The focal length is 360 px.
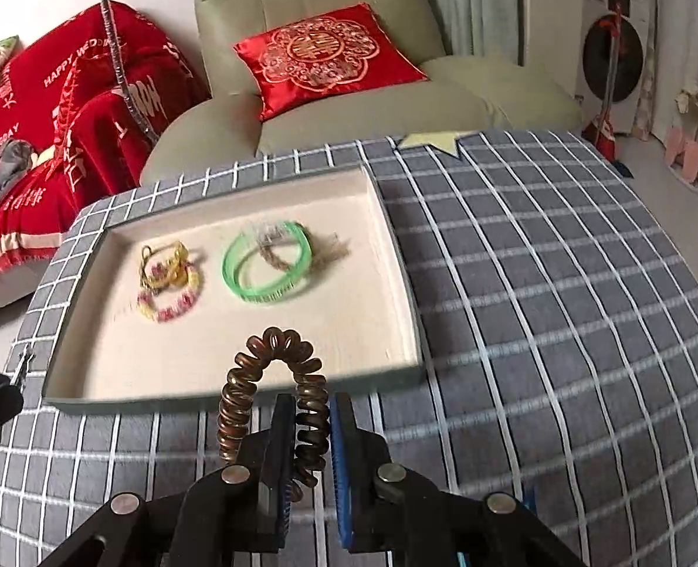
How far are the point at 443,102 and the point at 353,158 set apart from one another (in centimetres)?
41.0

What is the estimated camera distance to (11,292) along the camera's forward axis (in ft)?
3.020

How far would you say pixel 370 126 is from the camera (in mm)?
645

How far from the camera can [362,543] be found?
0.061m

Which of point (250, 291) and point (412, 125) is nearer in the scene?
point (250, 291)

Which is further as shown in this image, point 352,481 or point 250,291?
point 250,291

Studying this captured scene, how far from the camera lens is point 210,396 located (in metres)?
0.195

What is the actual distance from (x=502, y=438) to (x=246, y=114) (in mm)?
848

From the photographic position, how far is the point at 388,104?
691 millimetres

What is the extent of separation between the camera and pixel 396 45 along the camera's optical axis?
37.34 inches

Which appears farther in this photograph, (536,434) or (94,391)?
(94,391)

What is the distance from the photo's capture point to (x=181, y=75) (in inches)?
44.98

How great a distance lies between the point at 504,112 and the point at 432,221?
19.72 inches

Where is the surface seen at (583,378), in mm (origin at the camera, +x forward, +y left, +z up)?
(206, -166, -61)

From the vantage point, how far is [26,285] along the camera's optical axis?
0.931m

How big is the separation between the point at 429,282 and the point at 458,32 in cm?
114.9

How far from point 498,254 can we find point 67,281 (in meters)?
0.460

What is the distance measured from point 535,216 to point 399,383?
0.725ft

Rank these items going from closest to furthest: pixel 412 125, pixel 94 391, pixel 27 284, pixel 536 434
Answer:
pixel 536 434 < pixel 94 391 < pixel 412 125 < pixel 27 284

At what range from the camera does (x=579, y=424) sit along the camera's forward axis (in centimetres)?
18.7

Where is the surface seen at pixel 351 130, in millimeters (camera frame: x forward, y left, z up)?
(646, -10, 292)

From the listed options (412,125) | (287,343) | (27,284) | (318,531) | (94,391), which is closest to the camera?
(287,343)

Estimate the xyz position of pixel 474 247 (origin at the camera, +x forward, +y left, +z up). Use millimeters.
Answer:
(294, -107, 31)
